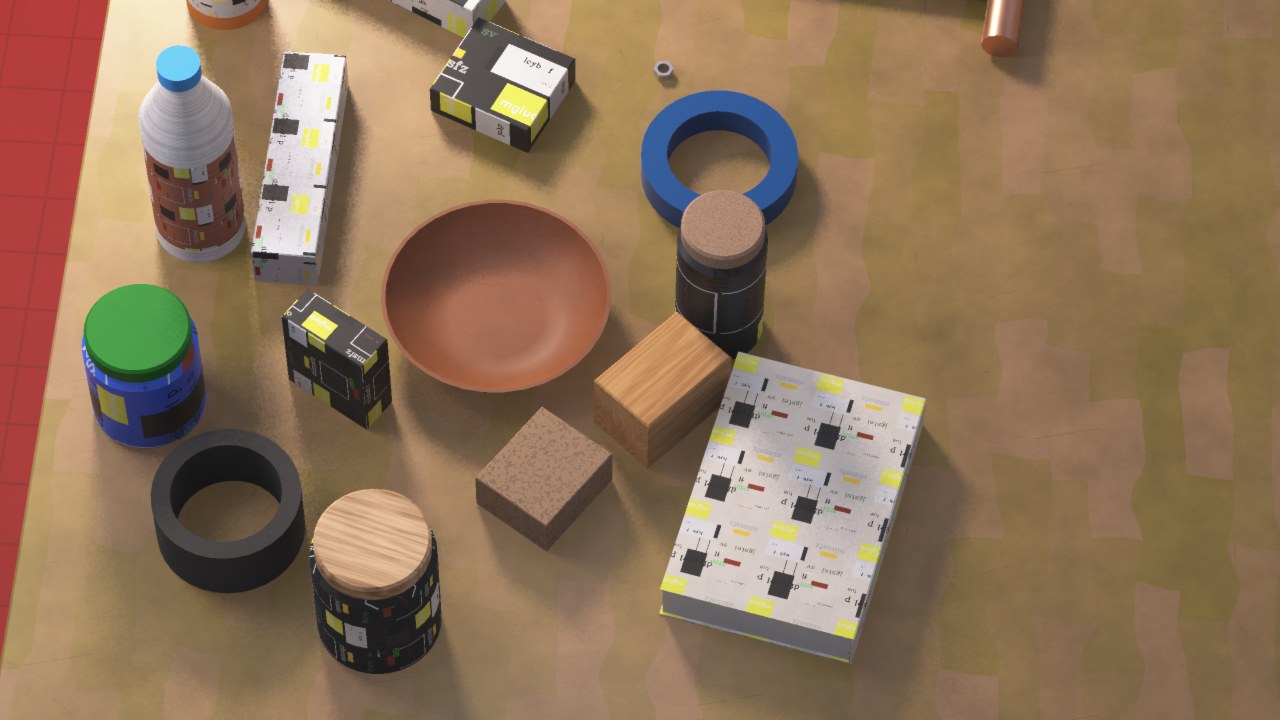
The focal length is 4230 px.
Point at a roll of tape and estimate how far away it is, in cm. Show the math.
Pixel: (218, 466)
Edges: (218, 430), (238, 592)
Apparent span = √((238 − 218)² + (592 − 430)²) = 163 px
Real span ≈ 11.2 cm
Distance = focal length × real span / apparent span = 4230 × 11.2 / 163 = 290.7 cm
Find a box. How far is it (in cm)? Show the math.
Pixel: (337, 359)
Edges: (282, 323), (391, 394)
Apparent span = √((391 − 282)² + (394 − 323)²) = 130 px
Real span ≈ 9.3 cm
Distance = focal length × real span / apparent span = 4230 × 9.3 / 130 = 302.6 cm
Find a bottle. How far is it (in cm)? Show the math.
Pixel: (191, 160)
Edges: (145, 159), (235, 147)
Apparent span = √((235 − 145)² + (159 − 147)²) = 91 px
Real span ≈ 6.3 cm
Distance = focal length × real span / apparent span = 4230 × 6.3 / 91 = 292.8 cm
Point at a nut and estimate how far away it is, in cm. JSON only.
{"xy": [663, 66], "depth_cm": 310.9}
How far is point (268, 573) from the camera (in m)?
2.869
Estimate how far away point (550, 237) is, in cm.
300.8
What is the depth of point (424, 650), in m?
2.837
